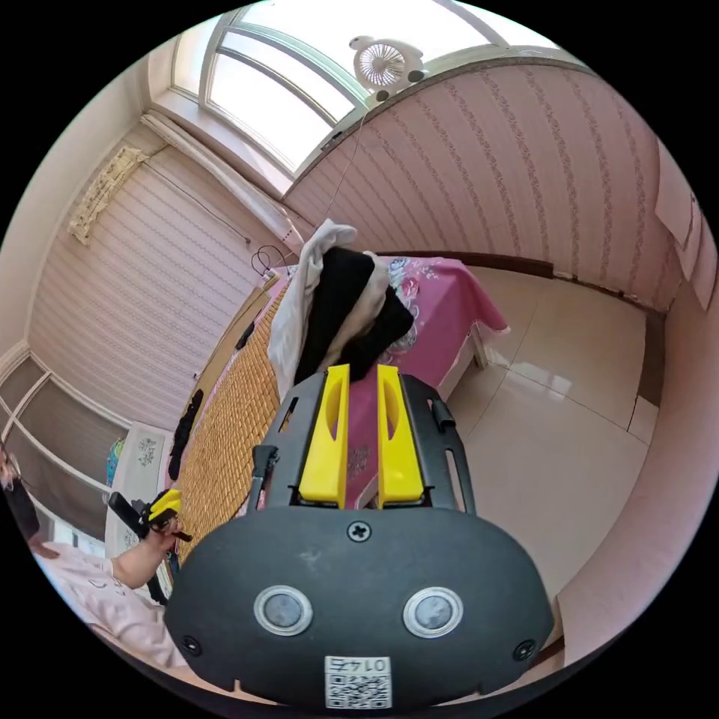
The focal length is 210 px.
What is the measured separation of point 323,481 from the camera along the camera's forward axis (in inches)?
2.39

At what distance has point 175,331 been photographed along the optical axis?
1.467 meters

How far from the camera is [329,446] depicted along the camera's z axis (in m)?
0.072

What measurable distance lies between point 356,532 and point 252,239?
2.174 meters

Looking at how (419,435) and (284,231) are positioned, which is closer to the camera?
(419,435)

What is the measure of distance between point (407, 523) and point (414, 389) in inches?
2.42

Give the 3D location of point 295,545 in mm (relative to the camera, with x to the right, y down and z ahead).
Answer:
(-15, 44, 39)

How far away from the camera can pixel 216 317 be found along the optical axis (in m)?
1.645

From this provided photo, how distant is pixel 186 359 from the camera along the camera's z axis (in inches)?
62.73

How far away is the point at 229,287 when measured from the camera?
1.622 metres

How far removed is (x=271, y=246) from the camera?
169.0 centimetres

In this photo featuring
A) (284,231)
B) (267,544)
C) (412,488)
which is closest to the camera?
(267,544)

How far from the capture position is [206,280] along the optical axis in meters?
1.489

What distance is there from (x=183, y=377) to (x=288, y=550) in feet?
7.533

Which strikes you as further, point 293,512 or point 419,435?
point 419,435

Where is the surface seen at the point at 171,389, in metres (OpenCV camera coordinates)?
(-1.836, 0.236, 1.569)

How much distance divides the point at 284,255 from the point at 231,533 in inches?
85.32

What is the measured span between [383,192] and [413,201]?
169 mm

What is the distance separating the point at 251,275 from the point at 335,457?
81.82 inches

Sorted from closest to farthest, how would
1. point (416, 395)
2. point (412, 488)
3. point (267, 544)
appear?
1. point (267, 544)
2. point (412, 488)
3. point (416, 395)

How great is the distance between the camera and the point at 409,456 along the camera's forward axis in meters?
0.068

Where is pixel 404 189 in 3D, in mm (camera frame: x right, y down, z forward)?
(213, -795, 738)

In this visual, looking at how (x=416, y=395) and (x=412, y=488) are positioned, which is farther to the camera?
(x=416, y=395)
